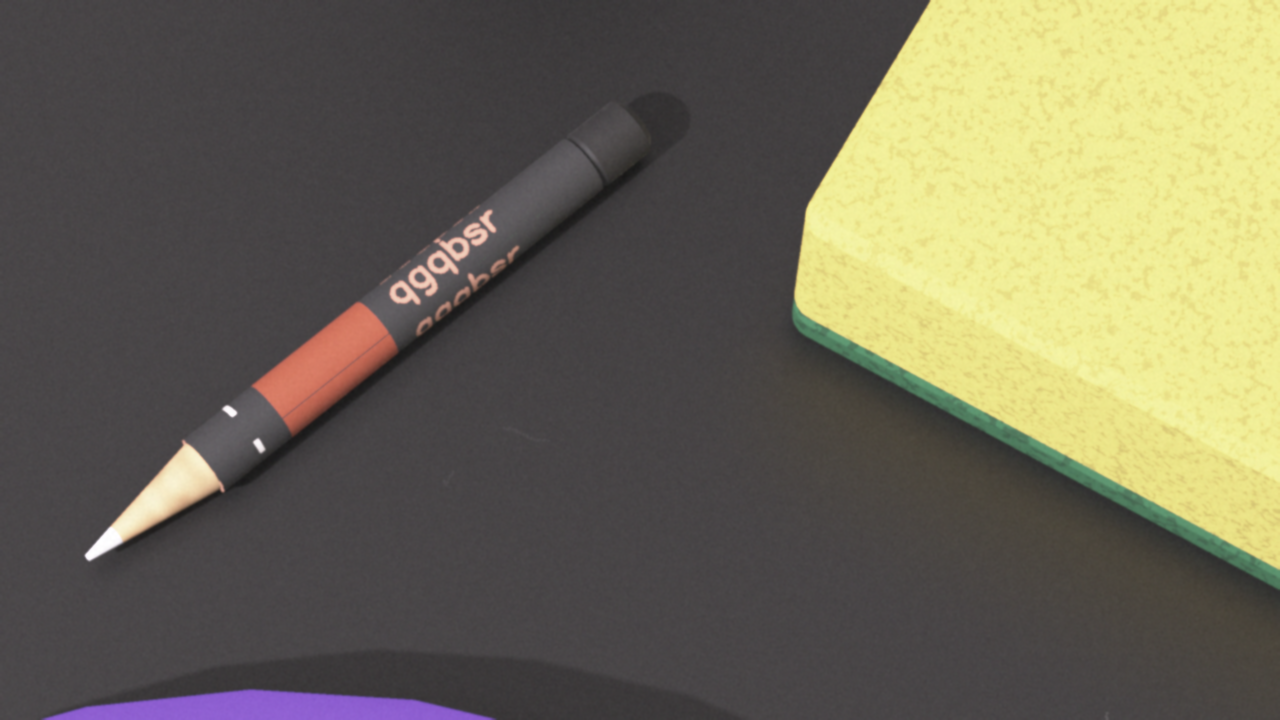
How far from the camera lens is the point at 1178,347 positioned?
51.5cm

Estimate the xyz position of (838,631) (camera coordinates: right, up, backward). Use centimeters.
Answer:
(2.6, -3.6, -54.1)

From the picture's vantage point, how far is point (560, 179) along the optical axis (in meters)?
0.553

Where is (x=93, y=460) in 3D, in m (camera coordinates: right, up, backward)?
(-0.073, -0.013, -0.547)

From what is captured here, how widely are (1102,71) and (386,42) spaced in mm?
103

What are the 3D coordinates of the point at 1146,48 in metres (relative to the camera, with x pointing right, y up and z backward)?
(0.065, 0.040, -0.529)

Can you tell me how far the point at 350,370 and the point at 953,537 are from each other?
0.272ft

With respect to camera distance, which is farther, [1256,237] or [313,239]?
[313,239]

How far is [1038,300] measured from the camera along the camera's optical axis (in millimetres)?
517

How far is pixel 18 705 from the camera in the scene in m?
0.536

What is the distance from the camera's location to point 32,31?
0.569 meters

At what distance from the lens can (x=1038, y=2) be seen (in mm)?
531

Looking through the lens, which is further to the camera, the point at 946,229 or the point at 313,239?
the point at 313,239

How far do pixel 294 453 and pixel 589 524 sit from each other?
0.040 m

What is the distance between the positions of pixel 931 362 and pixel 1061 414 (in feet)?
0.063

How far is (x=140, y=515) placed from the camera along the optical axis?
0.538 m

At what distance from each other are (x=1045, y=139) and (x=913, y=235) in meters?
0.022

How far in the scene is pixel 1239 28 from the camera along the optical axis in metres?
0.530

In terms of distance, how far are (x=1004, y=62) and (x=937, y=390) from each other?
4.7 cm

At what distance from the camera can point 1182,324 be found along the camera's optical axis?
516mm
